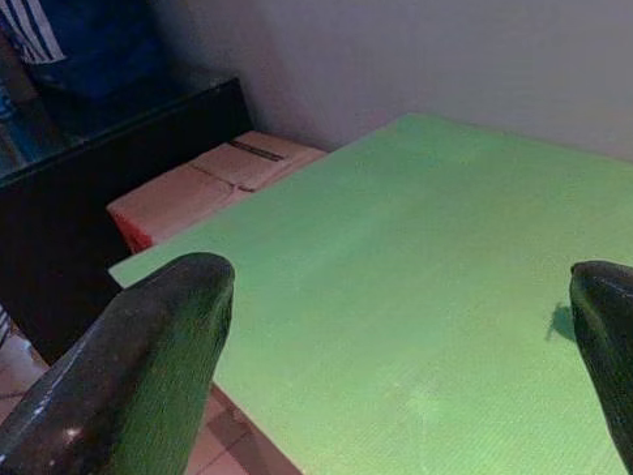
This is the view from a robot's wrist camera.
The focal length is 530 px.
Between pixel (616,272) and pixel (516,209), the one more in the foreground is pixel (616,272).
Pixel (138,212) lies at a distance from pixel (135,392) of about 82 cm.
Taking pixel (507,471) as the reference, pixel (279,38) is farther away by 55 cm.
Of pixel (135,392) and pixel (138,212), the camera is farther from pixel (138,212).
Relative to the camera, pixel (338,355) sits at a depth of 39 cm.
